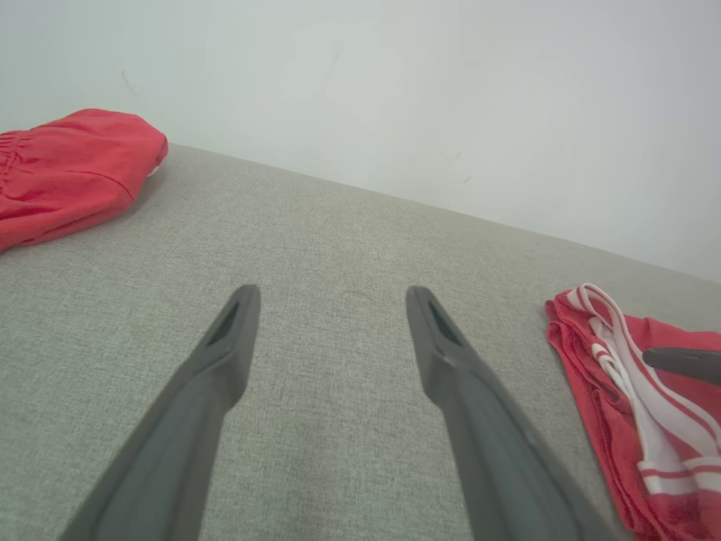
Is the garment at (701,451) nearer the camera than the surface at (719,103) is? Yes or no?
yes

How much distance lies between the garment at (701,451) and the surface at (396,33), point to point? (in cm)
56.9 cm

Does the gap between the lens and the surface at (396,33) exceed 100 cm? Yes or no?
no

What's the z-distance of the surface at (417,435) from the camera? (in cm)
19.4 cm

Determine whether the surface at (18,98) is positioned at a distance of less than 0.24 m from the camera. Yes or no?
no

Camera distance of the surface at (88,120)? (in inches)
10.5 in

